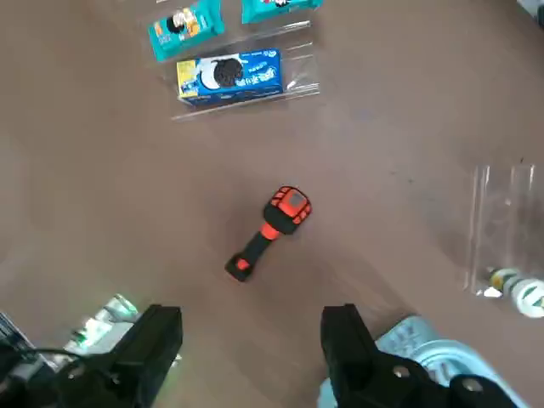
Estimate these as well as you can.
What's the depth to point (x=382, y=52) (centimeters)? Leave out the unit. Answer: 58.5
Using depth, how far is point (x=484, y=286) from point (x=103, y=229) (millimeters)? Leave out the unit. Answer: 776
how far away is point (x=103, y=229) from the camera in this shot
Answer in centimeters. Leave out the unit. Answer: 71.1
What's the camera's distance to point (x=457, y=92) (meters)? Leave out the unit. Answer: 0.574
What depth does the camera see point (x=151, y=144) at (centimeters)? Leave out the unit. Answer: 67.1
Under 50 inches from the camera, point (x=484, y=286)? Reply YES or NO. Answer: YES.
